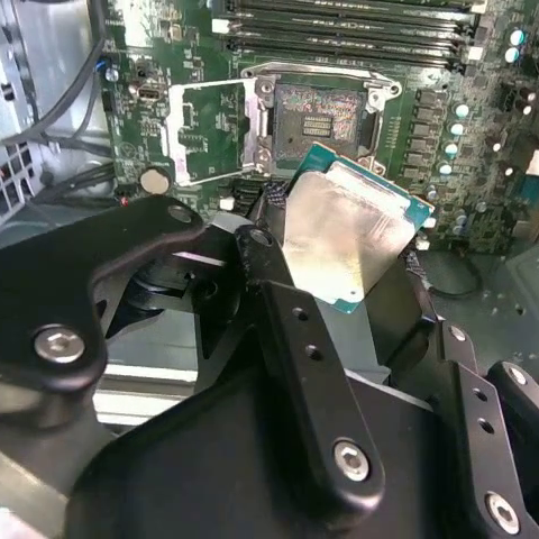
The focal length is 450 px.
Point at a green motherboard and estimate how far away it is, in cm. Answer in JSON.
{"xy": [428, 92], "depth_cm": 28.2}
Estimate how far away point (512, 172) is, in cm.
31.5
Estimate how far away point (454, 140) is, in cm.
30.3
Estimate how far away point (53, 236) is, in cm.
7.8
